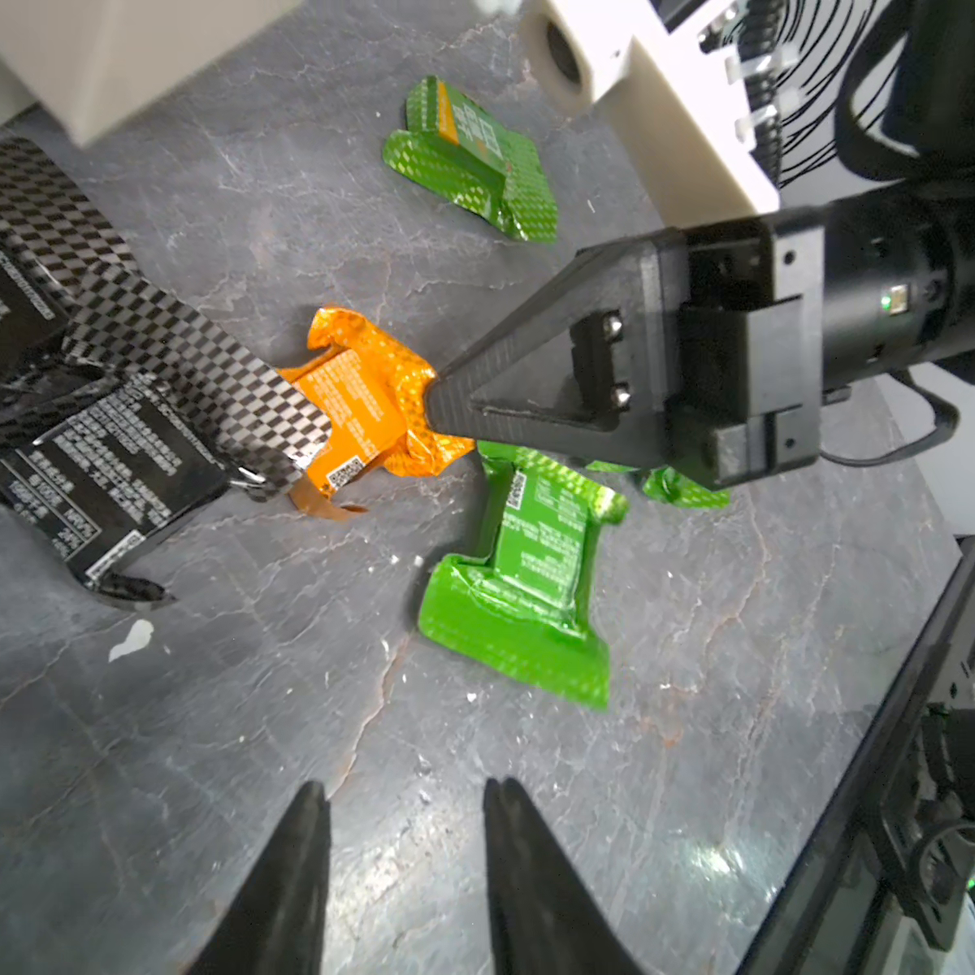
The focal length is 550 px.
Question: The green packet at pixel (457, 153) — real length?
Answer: 3.4 in

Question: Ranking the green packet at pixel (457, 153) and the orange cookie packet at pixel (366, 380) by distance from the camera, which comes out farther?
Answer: the green packet

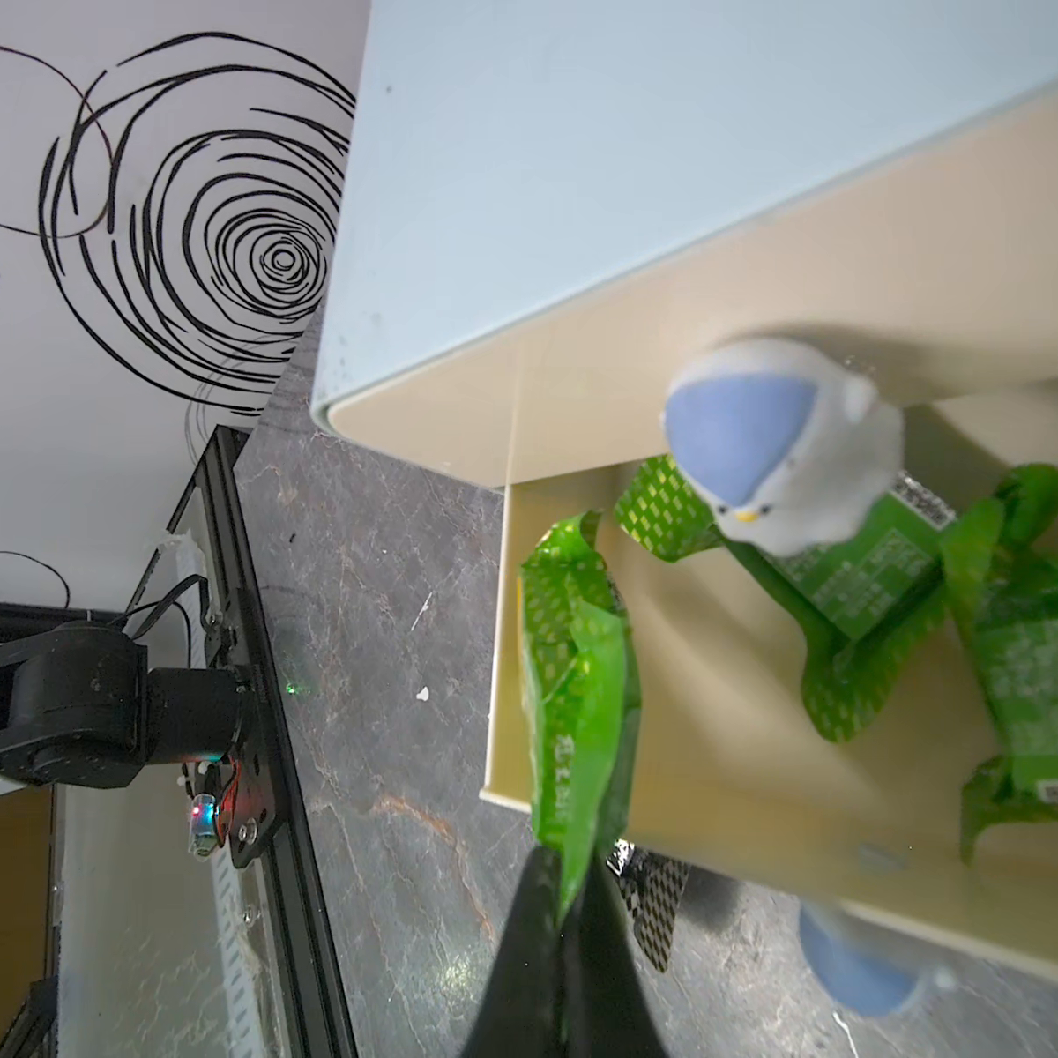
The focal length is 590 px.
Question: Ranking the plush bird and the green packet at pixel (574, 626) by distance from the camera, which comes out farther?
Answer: the green packet

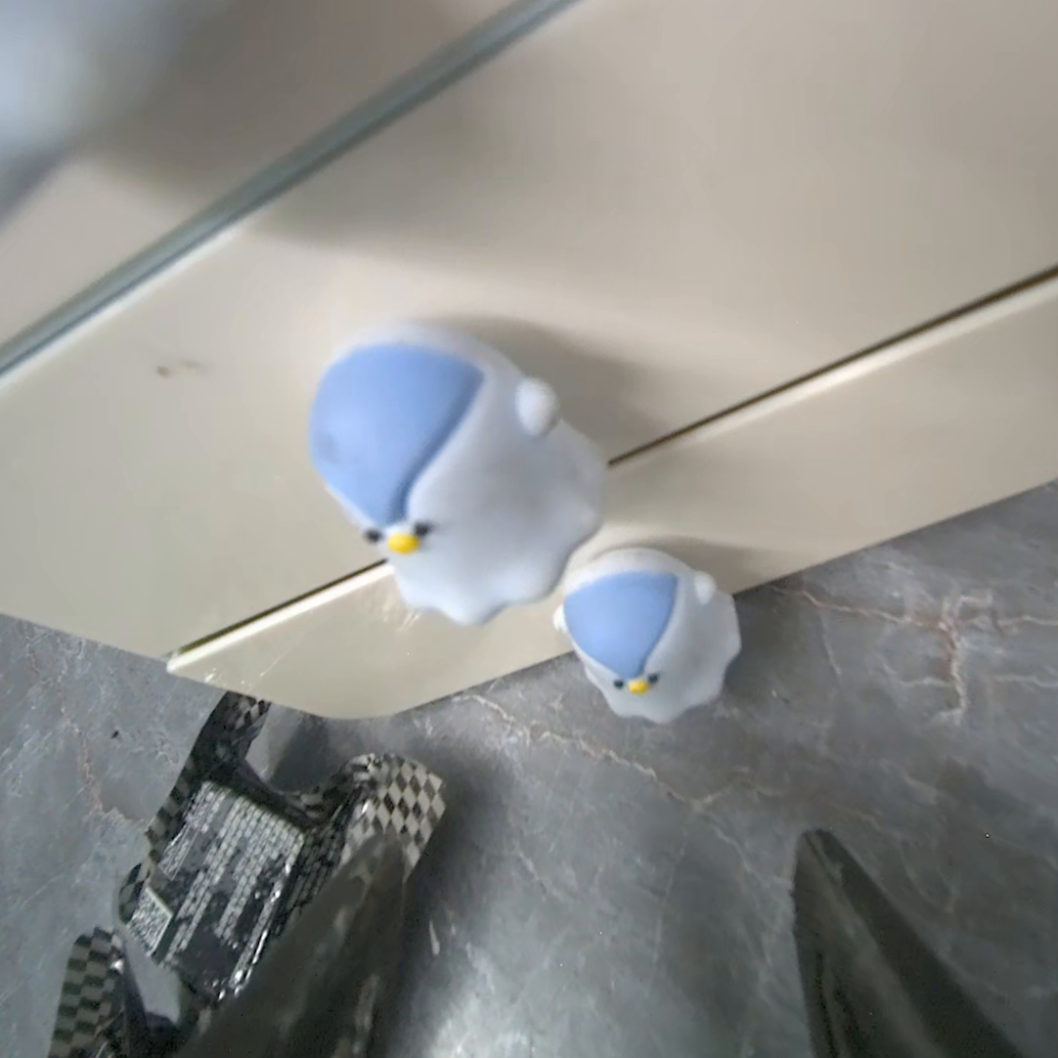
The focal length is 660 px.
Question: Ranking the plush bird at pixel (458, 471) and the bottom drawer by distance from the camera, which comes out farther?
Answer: the bottom drawer

